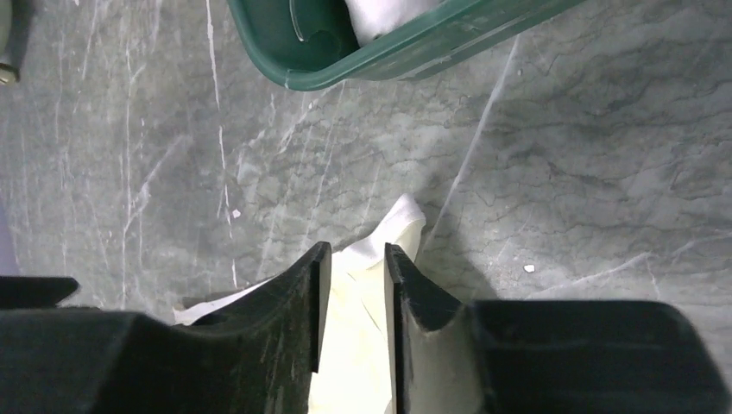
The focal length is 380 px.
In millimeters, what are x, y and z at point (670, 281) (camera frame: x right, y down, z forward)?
(118, 30, 147)

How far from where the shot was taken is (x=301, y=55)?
13.7 cm

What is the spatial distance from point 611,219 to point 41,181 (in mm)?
587

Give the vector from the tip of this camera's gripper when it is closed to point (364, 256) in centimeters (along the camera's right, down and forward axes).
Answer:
(0.1, 1.1, 6.4)

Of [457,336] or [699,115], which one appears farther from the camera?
[699,115]

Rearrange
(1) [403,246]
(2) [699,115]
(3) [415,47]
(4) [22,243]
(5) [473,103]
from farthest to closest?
(4) [22,243]
(1) [403,246]
(5) [473,103]
(2) [699,115]
(3) [415,47]

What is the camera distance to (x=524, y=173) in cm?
16.8

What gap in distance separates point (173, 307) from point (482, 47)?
34.3 cm

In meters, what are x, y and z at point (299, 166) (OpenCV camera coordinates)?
(-0.046, -0.025, 0.235)

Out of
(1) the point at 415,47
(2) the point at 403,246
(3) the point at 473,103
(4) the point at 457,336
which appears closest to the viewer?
(4) the point at 457,336

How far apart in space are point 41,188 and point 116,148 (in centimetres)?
20.5

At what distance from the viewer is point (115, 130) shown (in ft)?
1.119

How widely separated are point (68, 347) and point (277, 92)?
8.65 inches

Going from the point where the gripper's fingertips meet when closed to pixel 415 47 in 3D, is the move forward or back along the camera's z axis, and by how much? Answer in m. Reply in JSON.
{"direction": "back", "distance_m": 0.046}

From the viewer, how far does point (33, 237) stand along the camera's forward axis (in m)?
0.504

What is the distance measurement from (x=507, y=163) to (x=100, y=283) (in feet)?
1.510

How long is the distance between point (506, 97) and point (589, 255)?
7.8 cm

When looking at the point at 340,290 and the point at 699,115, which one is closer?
the point at 699,115

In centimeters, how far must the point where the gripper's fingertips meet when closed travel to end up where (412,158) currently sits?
6.8

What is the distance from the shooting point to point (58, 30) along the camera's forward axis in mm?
360

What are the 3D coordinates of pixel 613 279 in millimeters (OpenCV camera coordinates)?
(102, 31, 158)

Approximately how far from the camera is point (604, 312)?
0.034m

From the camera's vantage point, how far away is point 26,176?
0.474 m

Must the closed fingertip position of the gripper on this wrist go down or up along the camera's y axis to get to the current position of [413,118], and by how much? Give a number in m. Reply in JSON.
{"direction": "up", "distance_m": 0.063}

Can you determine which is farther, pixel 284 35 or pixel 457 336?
pixel 284 35

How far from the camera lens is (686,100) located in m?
0.135

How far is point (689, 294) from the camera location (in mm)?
145
